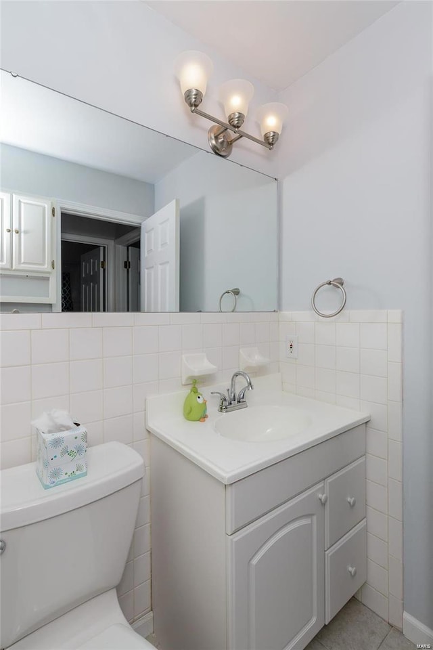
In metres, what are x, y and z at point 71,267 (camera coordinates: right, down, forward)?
(-0.47, -0.19, 1.02)

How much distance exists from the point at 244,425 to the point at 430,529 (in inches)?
29.4

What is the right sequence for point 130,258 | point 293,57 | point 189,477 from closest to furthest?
point 189,477, point 130,258, point 293,57

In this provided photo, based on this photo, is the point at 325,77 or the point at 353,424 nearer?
the point at 353,424

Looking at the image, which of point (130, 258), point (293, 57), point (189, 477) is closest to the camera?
point (189, 477)

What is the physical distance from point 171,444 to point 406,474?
35.3 inches

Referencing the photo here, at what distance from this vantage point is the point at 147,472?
3.96 feet

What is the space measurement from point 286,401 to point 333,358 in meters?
0.30

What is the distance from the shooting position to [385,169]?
1.23 meters

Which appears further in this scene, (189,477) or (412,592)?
(412,592)

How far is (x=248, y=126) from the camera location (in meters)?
1.53

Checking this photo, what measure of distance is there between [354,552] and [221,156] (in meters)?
1.74

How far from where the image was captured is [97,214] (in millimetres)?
1086

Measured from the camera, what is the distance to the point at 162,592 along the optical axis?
1.14 metres

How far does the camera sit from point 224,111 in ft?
4.54

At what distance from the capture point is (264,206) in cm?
162

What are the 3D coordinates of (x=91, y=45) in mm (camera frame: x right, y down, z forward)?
(-429, -959, 1082)

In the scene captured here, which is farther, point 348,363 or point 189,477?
point 348,363

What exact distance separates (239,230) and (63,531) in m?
1.33

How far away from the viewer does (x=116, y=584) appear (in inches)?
36.6

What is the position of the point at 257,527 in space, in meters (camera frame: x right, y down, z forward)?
(0.11, 0.56, 0.88)

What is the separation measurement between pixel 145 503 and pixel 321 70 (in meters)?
2.02

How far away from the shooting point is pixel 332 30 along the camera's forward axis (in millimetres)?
1301
